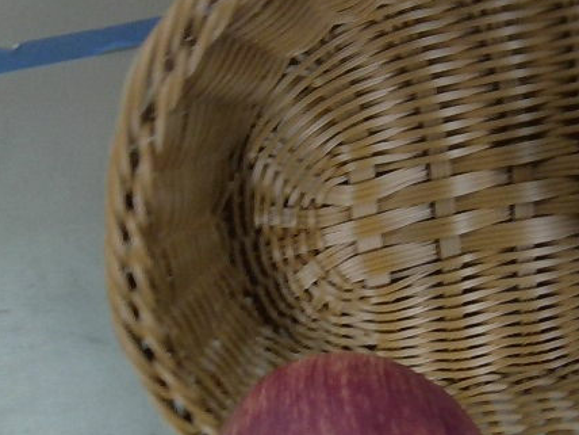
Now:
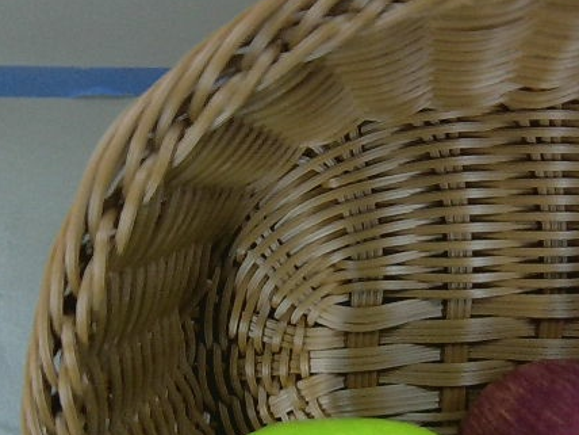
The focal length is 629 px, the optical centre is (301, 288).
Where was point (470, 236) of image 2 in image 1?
[439, 106]
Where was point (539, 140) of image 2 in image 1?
[483, 12]
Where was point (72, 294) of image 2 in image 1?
[130, 192]
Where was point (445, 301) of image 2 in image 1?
[428, 165]
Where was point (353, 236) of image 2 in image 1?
[341, 124]
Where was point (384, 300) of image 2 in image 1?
[377, 173]
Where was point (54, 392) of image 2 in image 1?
[128, 271]
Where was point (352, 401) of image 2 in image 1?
[364, 264]
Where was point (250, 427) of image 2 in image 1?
[286, 302]
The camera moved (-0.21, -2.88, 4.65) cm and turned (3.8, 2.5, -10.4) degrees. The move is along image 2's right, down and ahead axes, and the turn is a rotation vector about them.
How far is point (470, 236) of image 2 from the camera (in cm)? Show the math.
In image 1: (439, 106)
Lens distortion: small
With the camera's turn undone = (439, 106) rotated by (-3.8, -2.5, 10.4) degrees = (435, 176)
Disparity in y = 176 - 236 = -60 px
Pixels from centre = 176 - 288 = -112 px
Depth = (focal length * move down - pixels from centre * move ahead) / disparity = (629 * (-2.88) - (-112) * 4.65) / (-60) = (-1811.52 - (-520.8)) / (-60) = -1290.72 / (-60) = 21.5 cm
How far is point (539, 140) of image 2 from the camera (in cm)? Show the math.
In image 1: (483, 12)
Lens distortion: small
With the camera's turn undone = (483, 12) rotated by (-3.8, -2.5, 10.4) degrees = (491, 97)
Disparity in x = 491 - 539 = -48 px
Pixels from centre = 491 - 301 = 190 px
Depth = (focal length * move right - pixels from centre * move ahead) / disparity = (629 * (-0.21) - 190 * 4.65) / (-48) = (-132.09 - 883.5) / (-48) = -1015.59 / (-48) = 21.2 cm
